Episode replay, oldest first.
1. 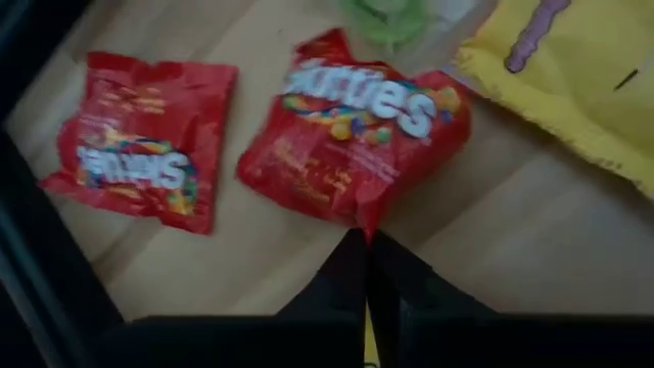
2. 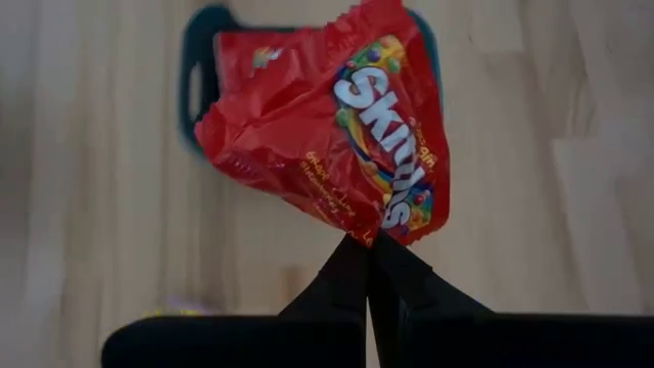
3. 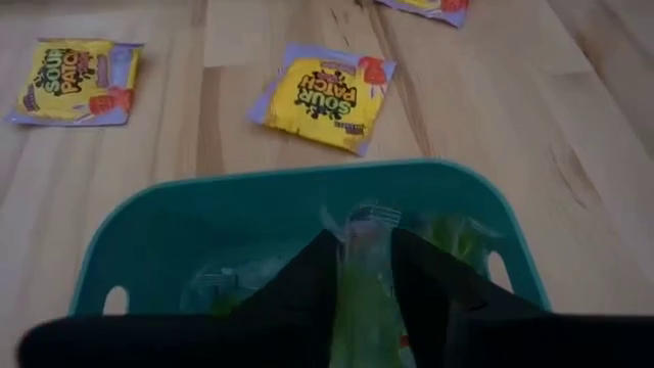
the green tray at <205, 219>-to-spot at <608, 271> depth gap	0.022 meters.
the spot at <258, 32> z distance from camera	0.258 meters.
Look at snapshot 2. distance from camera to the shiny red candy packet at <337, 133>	0.085 meters.
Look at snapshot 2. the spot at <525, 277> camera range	0.243 meters.
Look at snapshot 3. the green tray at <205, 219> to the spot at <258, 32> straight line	0.177 meters.
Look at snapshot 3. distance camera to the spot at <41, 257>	0.180 meters.
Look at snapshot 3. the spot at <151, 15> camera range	0.272 meters.
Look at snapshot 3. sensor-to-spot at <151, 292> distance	0.139 meters.
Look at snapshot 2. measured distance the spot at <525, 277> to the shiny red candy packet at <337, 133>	0.228 meters.
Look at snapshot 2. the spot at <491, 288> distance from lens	0.239 meters.
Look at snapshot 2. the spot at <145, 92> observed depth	0.246 meters.
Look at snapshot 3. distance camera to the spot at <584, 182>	0.189 meters.
